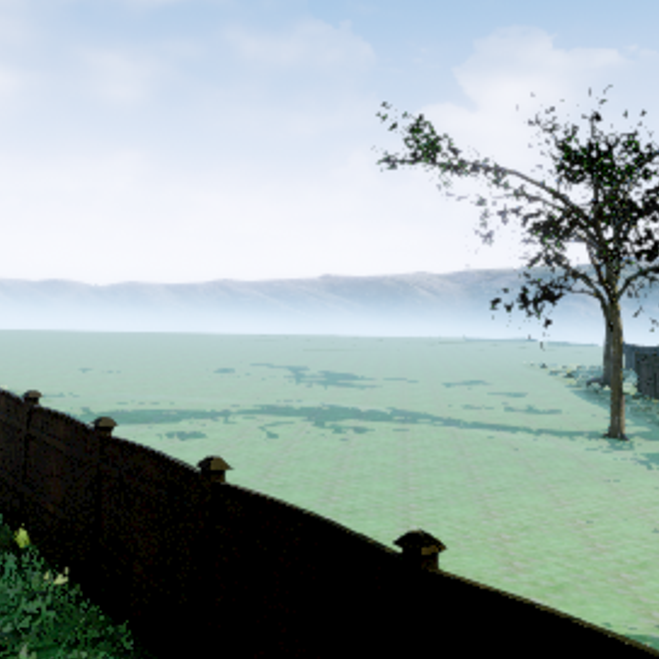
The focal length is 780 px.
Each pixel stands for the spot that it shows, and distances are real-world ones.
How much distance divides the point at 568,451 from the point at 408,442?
17.4 ft

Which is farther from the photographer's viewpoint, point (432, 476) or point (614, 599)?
point (432, 476)

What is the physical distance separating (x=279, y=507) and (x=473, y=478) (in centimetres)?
1502

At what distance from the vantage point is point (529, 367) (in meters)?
72.1

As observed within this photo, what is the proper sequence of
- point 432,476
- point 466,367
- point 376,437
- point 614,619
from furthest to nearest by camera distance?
point 466,367
point 376,437
point 432,476
point 614,619

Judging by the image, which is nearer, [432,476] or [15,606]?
[15,606]

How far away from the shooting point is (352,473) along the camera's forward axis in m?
22.4

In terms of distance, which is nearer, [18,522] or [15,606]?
[15,606]

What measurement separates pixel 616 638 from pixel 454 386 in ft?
151

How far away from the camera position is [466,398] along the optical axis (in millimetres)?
45044

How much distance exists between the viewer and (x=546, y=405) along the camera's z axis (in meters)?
43.1

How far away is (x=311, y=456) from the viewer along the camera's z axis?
24335 mm

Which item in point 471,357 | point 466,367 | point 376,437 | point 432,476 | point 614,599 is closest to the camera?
point 614,599

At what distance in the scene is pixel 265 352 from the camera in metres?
74.3

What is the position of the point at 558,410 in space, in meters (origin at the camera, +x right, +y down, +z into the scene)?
(10.98, 3.44, 41.40)

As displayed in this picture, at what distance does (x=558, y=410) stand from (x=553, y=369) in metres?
28.3

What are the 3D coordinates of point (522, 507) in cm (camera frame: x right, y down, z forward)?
(433, 384, 2000)

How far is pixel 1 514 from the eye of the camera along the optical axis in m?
15.6

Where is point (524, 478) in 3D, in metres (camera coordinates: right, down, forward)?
(5.17, 3.74, 23.36)

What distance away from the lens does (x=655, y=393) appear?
48590 mm

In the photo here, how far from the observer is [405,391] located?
154 ft

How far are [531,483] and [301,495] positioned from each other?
6822 mm

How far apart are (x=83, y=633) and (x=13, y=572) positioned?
2369 millimetres
